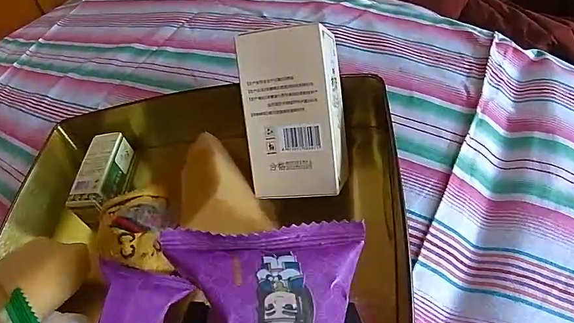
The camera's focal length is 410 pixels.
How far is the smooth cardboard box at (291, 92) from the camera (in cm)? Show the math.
True size ≈ 9.8 cm
Edges: (283, 28), (305, 197)
Size in the image = sqrt((305 - 283)^2 + (197 - 28)^2) = 170 px
Distance = focal length * true size / size in the image = 410 * 9.8 / 170 = 23.6 cm
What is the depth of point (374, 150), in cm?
27.2
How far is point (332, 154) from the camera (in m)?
0.223
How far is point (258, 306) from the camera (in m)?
0.101
